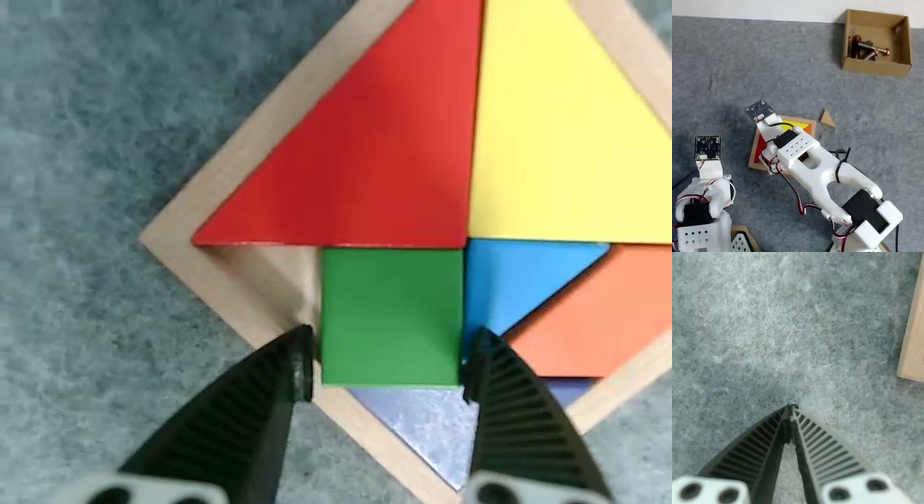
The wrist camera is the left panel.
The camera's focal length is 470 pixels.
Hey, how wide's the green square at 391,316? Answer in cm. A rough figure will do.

4 centimeters

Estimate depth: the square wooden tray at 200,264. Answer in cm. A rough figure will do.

12 centimeters

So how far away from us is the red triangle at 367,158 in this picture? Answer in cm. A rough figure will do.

11 centimeters

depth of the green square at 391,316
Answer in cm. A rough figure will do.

12 centimeters

